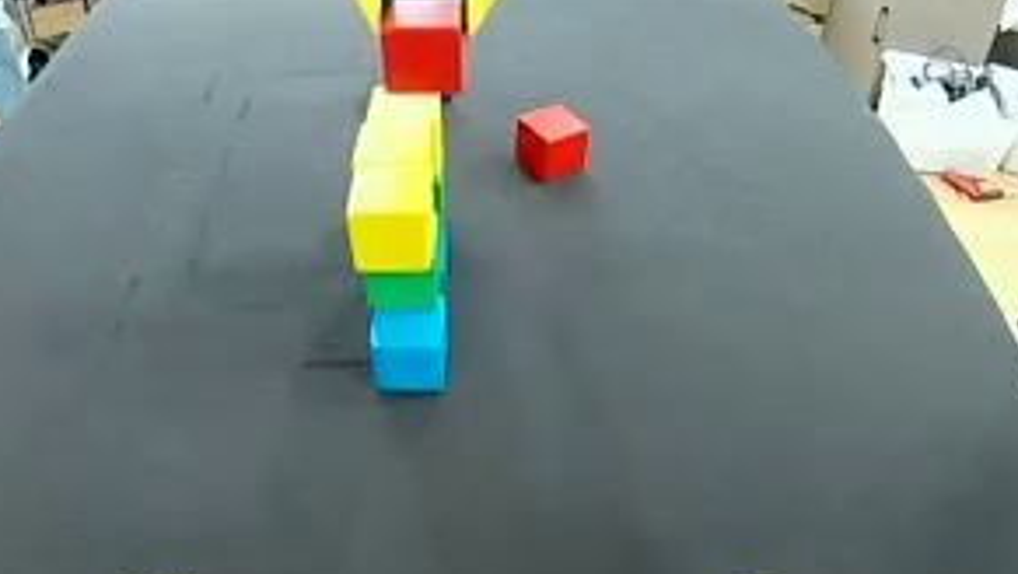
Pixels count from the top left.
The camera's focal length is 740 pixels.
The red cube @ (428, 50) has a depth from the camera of 27.4 cm.
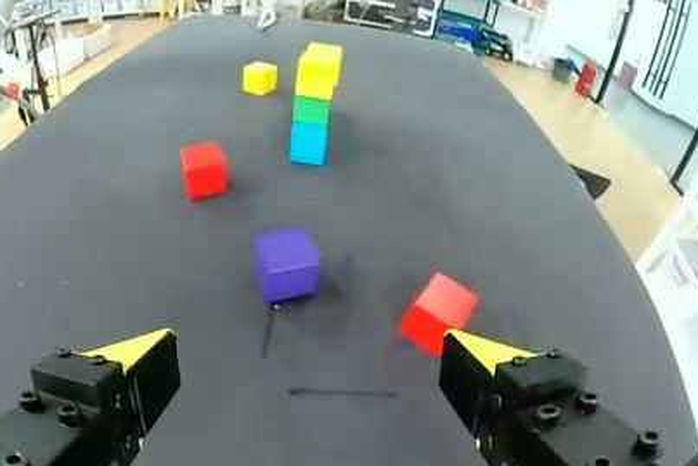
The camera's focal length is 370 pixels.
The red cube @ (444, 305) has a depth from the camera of 18.3 cm.
